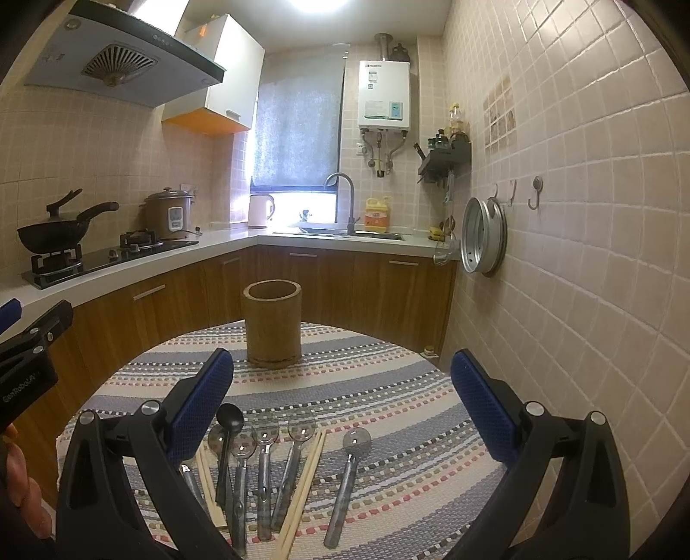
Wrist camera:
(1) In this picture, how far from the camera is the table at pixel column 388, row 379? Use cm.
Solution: 40.6
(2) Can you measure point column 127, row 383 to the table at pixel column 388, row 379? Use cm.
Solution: 42.6
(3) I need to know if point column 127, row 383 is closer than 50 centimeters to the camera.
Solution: Yes.
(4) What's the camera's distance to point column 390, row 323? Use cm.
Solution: 134.2
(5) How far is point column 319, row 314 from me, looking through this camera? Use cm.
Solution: 139.5
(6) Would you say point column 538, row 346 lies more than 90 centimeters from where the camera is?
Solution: No.
